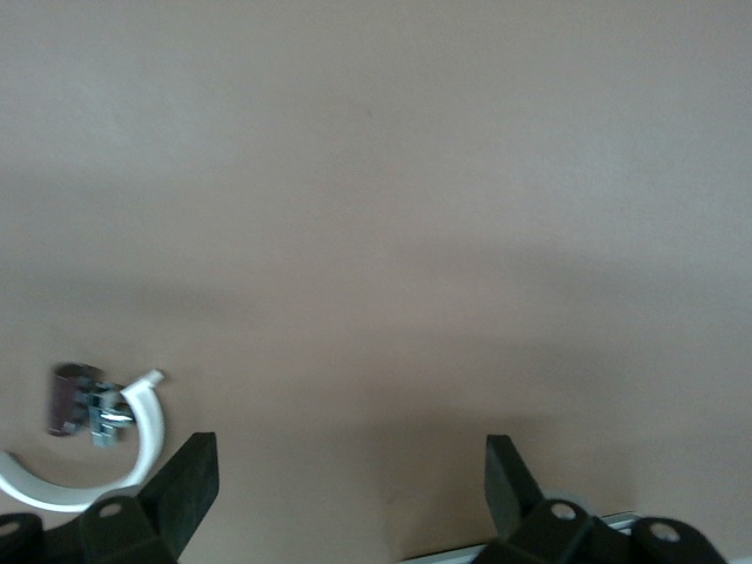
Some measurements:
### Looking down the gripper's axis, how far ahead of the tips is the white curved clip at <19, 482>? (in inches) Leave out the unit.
10.0

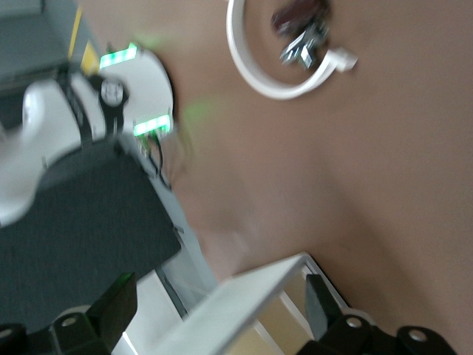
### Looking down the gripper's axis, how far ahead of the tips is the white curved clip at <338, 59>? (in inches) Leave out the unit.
5.9

